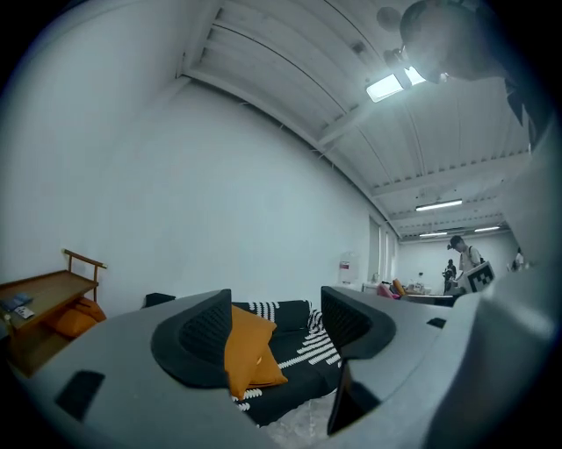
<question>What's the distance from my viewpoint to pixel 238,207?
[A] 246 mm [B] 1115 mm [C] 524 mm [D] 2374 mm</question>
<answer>B</answer>
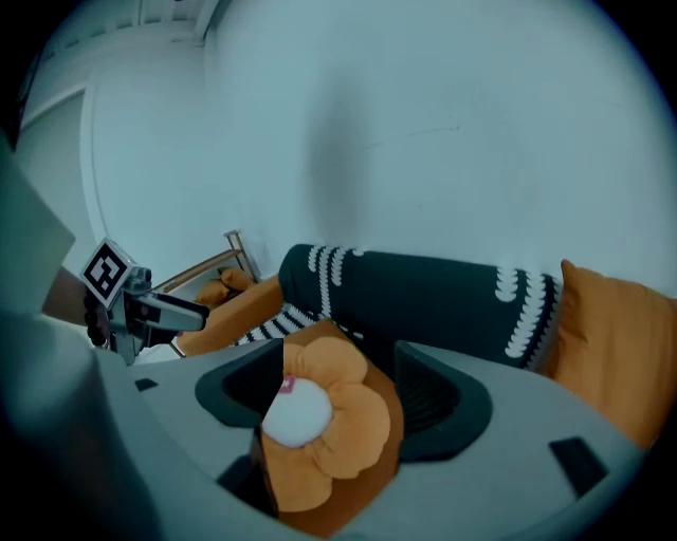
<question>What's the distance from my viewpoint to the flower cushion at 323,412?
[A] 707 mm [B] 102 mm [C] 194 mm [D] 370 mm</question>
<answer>C</answer>
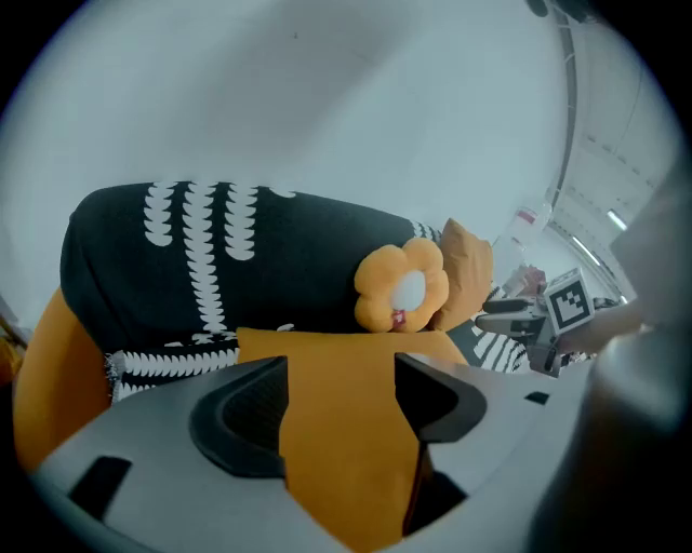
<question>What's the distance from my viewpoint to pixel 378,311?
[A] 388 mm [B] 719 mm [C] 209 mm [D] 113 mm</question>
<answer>A</answer>
